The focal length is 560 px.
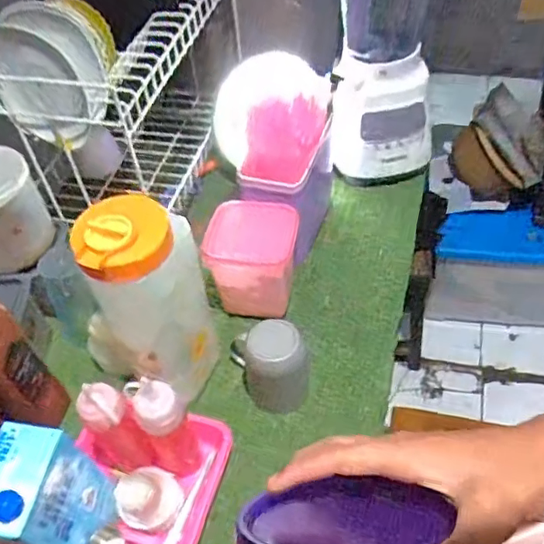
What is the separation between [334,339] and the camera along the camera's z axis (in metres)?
0.763

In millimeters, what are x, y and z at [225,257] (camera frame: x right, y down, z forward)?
(-58, -17, 690)

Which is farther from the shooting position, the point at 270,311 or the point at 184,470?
the point at 270,311

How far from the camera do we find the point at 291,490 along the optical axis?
0.312m

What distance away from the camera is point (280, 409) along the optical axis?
703 mm

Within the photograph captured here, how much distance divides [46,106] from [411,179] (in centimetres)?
57.6

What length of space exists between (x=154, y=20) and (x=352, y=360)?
0.540 metres

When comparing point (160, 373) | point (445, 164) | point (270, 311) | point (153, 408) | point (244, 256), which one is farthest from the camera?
point (445, 164)

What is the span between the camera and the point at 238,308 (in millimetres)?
780

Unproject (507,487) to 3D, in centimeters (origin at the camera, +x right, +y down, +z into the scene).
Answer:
(12.2, 11.2, 28.3)

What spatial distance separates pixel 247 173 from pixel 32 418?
1.333 feet

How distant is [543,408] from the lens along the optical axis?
1761 millimetres

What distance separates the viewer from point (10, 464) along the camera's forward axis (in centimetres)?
44.2

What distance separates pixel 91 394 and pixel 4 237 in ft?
0.927

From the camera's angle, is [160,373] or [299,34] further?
[299,34]

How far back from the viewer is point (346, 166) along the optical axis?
0.925m

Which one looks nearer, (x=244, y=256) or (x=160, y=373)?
(x=160, y=373)

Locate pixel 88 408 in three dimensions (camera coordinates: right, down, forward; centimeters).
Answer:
(-17.8, 13.2, 52.5)

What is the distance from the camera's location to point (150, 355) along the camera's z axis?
0.606 meters

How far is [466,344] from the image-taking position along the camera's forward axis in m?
1.912

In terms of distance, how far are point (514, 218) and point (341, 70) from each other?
1.011 m

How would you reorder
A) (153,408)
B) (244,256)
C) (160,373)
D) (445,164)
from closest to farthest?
(153,408), (160,373), (244,256), (445,164)

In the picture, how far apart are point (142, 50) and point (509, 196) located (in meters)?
1.335
